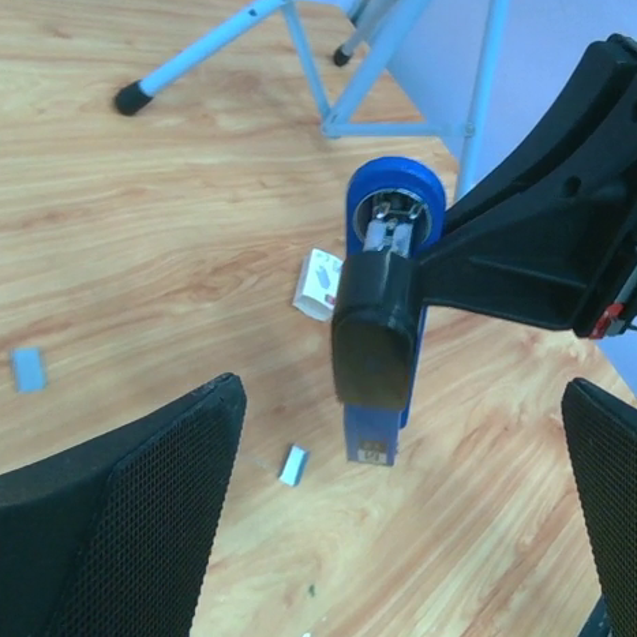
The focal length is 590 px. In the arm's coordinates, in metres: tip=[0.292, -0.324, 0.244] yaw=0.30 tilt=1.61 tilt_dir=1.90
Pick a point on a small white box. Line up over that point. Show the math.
Small white box: at (319, 274)
Spot straight below the gripper: (153, 613)
Error right in the picture ≈ 0.045 m
Error up in the picture ≈ 0.252 m
Picture right, in the arm's axes = (cos(yaw), sin(yaw)) = (cos(0.30), sin(0.30)) = (0.955, 0.296)
Picture up, in the arm's axes = (-sin(yaw), cos(yaw)) = (-0.296, 0.955)
Move = error right · picture right + error up · picture up = 0.045 · (0.955, 0.296) + 0.252 · (-0.296, 0.955) = (-0.032, 0.254) m
New position = tip + move = (0.292, -0.324) + (-0.032, 0.254) = (0.260, -0.070) m
Distance to move = √((-0.032)² + 0.254²) = 0.256 m
Lined up already (within 0.02 m)? 0.256 ≥ 0.02, so no
